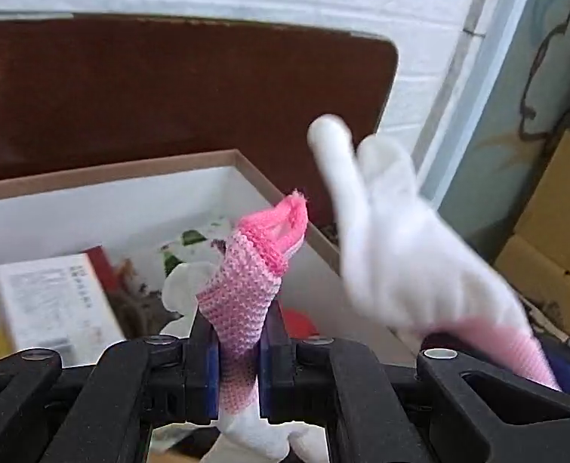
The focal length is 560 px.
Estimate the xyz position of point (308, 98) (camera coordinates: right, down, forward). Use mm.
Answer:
(23, -126, 527)

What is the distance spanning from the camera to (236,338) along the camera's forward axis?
115mm

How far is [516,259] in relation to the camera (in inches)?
50.23

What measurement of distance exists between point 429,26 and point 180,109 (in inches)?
15.70

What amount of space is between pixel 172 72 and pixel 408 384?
1.193 ft

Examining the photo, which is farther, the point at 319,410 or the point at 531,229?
the point at 531,229

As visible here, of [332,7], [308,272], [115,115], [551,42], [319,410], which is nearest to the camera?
[319,410]

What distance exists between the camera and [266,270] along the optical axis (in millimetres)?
113

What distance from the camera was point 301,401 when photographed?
101 mm

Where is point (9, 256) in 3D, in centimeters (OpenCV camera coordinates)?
(-20.8, 2.2, 39.2)

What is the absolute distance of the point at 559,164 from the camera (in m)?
1.178

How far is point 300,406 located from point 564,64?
116.6 centimetres

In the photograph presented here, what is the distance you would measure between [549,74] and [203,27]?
0.852 meters

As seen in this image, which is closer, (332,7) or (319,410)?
(319,410)

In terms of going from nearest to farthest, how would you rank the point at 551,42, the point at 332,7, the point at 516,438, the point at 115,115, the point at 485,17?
the point at 516,438 → the point at 115,115 → the point at 332,7 → the point at 485,17 → the point at 551,42

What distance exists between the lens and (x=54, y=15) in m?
0.325

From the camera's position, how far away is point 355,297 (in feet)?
0.635

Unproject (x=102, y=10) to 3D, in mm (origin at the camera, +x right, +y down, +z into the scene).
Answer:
(-134, -162, 378)

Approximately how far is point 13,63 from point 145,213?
0.174m

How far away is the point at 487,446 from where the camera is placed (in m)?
0.070

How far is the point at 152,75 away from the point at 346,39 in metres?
0.207

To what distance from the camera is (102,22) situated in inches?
13.76

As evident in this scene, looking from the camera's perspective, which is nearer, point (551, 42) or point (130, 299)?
point (130, 299)
